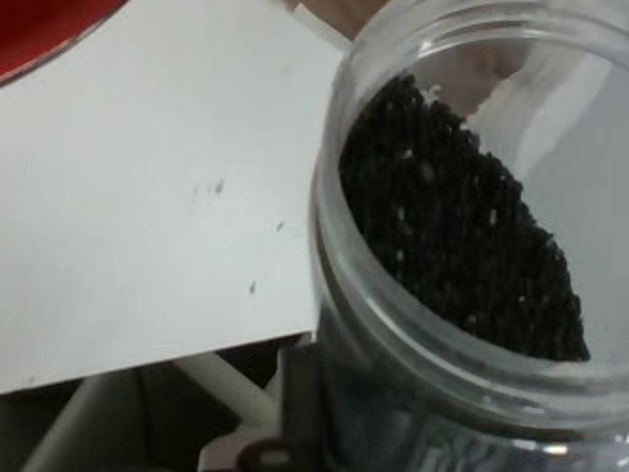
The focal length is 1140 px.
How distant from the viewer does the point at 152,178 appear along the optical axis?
0.453 m

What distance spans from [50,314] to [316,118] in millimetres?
169

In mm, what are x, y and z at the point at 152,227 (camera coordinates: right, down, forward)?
(-68, -4, 481)

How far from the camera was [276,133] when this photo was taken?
1.717 feet

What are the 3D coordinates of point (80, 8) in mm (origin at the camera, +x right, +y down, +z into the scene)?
(-50, -48, 243)

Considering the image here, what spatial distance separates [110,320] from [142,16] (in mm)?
172

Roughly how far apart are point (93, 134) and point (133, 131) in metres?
0.022

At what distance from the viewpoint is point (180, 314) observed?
0.566 metres

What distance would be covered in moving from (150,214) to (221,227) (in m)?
0.077

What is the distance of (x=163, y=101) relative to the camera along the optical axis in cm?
42.1

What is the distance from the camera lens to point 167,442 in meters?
1.460

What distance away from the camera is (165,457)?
4.825ft

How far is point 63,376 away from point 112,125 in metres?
0.144

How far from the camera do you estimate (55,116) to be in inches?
14.63

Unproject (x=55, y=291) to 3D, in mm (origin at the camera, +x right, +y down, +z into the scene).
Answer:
(-101, 22, 446)

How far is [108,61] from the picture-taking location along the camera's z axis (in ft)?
1.236

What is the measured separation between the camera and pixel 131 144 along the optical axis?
1.385 ft
